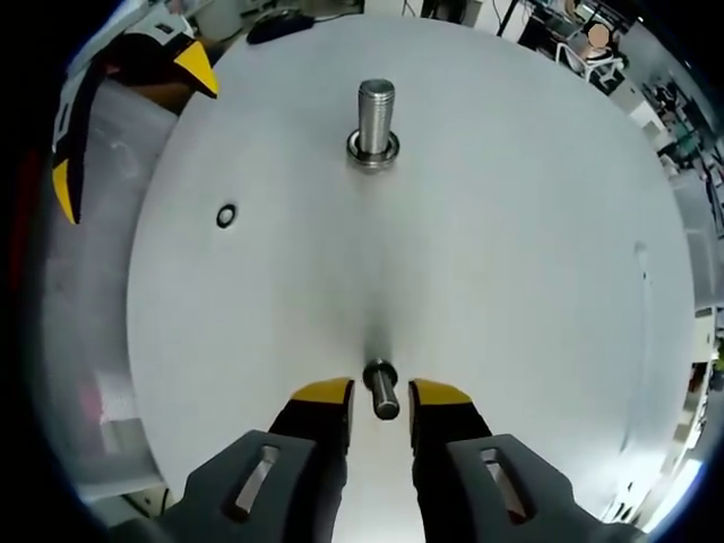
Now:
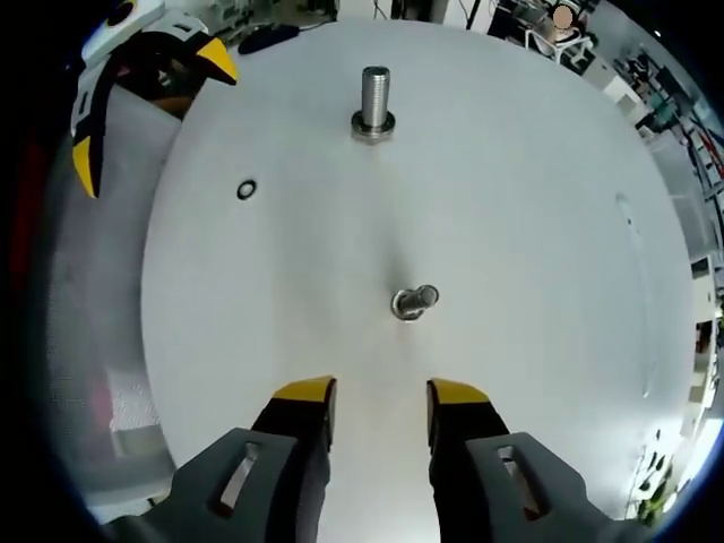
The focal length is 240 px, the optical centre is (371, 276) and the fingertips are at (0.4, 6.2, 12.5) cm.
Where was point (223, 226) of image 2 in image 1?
[202, 254]
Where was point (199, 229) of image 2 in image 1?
[180, 253]
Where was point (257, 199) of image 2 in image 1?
[237, 227]
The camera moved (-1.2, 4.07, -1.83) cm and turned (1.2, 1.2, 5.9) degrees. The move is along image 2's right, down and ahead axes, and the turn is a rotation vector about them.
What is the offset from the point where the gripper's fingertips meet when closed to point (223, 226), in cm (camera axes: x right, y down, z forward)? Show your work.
In image 1: (202, 254)
Lens distortion: too large to triangulate
Depth by eye ≈ 15.9 cm
Right of the camera ≈ -11.6 cm
Down from the camera ≈ -3.9 cm
From the fingertips = (right, down, depth) − fingertips = (-11.6, -3.9, 15.9) − (0.4, 6.2, 12.5) = (-12.0, -10.1, 3.4) cm
Is that point where the fingertips would close? no
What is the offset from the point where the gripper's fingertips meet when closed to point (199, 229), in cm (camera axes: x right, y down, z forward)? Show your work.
In image 1: (180, 253)
Lens distortion: too large to triangulate
Depth by eye ≈ 15.8 cm
Right of the camera ≈ -14.2 cm
Down from the camera ≈ -3.9 cm
From the fingertips = (right, down, depth) − fingertips = (-14.2, -3.9, 15.8) − (0.4, 6.2, 12.5) = (-14.6, -10.1, 3.3) cm
Is that point where the fingertips would close? no
